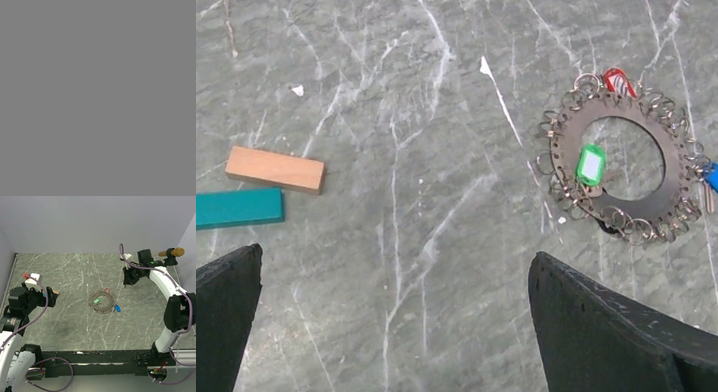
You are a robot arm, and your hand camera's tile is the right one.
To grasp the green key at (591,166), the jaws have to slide right.
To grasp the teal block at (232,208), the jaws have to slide left.
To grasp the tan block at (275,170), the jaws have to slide left.
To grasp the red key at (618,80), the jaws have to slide right.
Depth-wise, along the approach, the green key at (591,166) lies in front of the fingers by 0.210 m.
